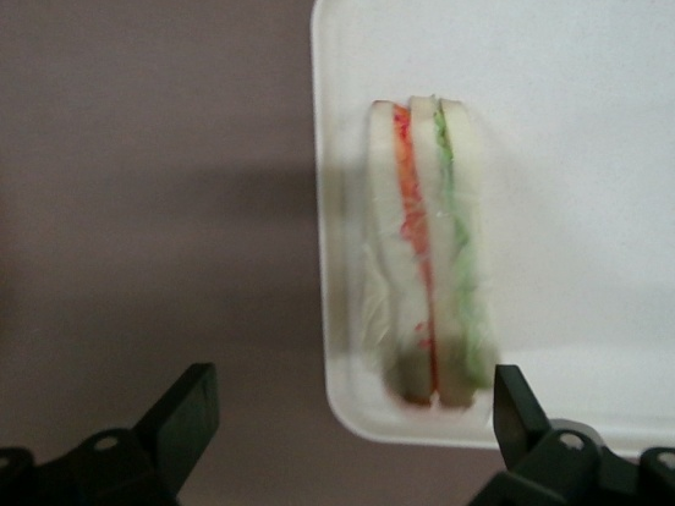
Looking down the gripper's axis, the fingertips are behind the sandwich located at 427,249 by 2.0 in.
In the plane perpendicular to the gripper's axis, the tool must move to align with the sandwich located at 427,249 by 1.1 in right and 1.2 in up.
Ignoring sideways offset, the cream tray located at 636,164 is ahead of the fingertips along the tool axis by 3.5 in.
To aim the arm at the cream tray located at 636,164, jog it 5.3 in right and 2.6 in up.
